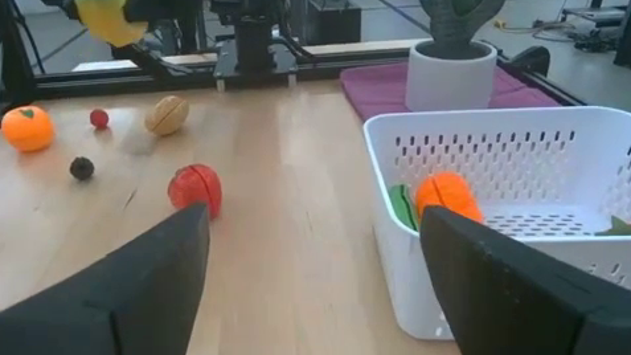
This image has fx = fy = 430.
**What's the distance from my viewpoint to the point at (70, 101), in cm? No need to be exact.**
62 centimeters

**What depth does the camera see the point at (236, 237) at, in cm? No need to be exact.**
35 centimeters

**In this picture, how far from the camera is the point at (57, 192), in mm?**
409 millimeters

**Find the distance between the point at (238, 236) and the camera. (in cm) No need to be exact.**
35 centimeters

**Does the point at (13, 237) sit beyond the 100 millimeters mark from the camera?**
Yes

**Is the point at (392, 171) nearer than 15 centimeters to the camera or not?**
No

